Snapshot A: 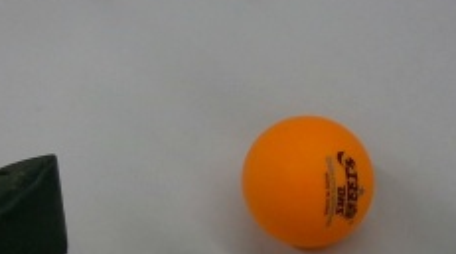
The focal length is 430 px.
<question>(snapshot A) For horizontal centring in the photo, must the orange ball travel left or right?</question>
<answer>Left.</answer>
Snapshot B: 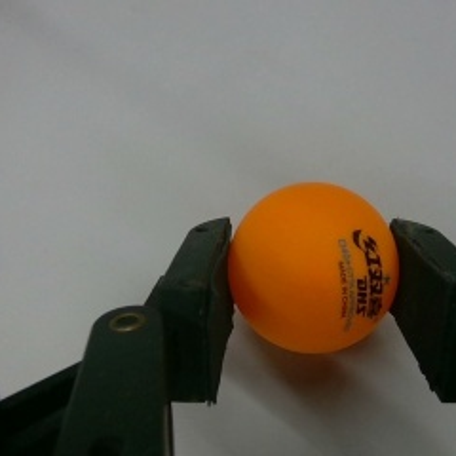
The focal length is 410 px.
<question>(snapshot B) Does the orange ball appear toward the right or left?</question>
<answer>Right.</answer>
